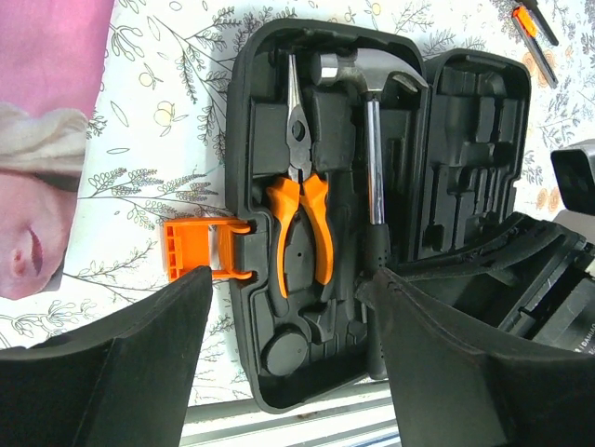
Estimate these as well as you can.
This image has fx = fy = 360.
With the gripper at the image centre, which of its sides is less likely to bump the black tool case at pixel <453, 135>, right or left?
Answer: Left
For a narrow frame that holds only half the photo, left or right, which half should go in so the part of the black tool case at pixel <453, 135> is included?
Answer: Right
